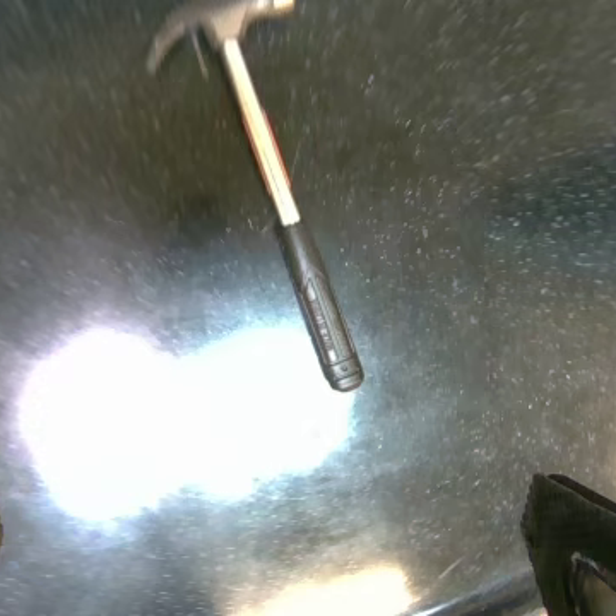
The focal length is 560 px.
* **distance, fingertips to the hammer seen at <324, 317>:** 176 millimetres
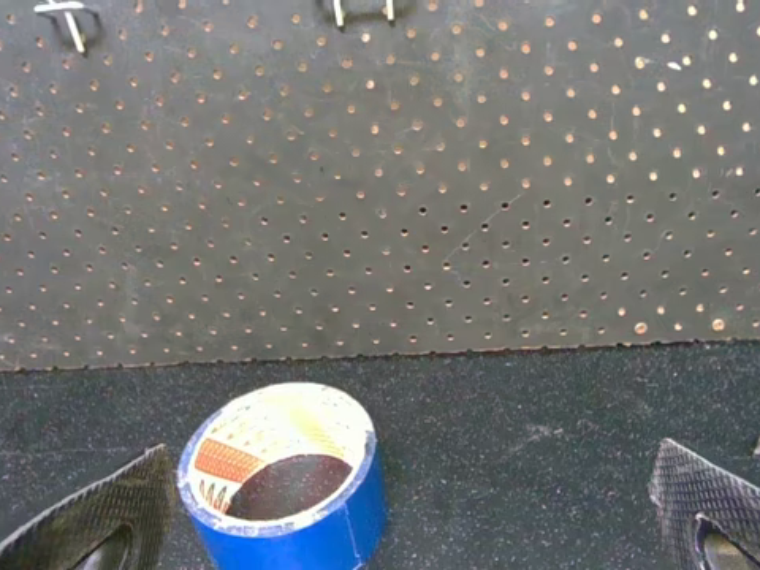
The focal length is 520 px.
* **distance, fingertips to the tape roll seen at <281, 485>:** 225 millimetres
